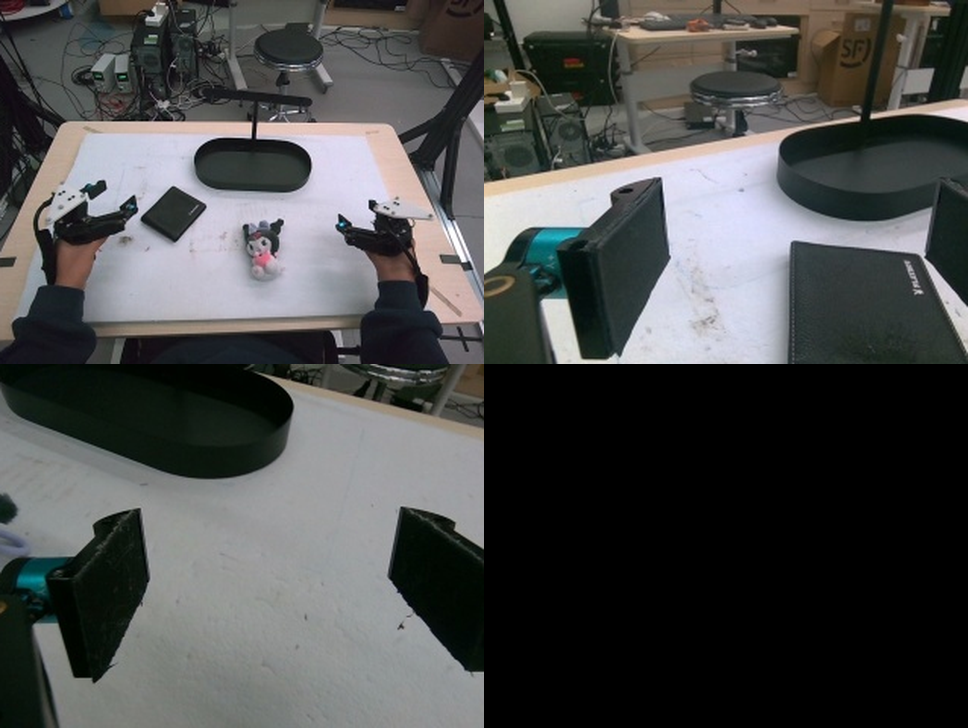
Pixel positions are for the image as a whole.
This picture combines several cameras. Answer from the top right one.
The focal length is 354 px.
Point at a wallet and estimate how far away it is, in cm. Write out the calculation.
Pixel: (866, 322)
Edge pixels: (790, 315), (947, 315)
Span in the image = 947 - 790 = 157 px
True span ~ 9.6 cm
Distance from the camera = focal length * true span / span in the image = 354 * 9.6 / 157 = 21.6 cm
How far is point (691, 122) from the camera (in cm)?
222.9
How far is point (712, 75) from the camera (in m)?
1.26
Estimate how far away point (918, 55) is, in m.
2.30
